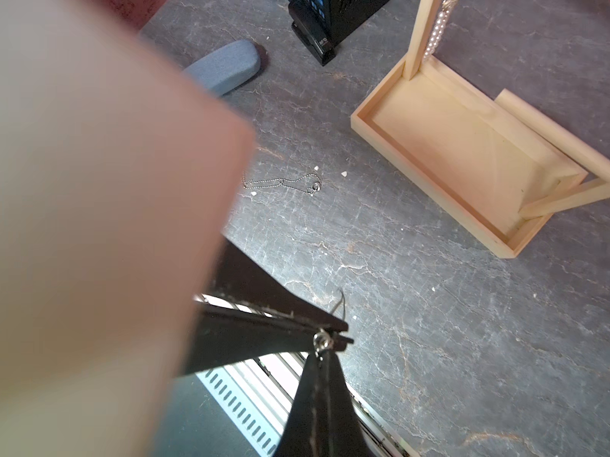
Operator: Answer this for the image: the blue-grey case at column 223, row 67 closer to the camera than the jewelry display stand at column 454, row 154?
Robot: No
Operator: Answer this for the image: the spot at pixel column 273, row 147 closer to the camera than the spot at pixel column 323, row 376?
Robot: No
Operator: Find the depth of the spot at pixel column 464, row 161. [centimetres]
Robot: 38.9cm
Operator: Please tell me the depth of the spot at pixel column 520, row 313 as seen from the camera. [centimetres]
Robot: 35.3cm
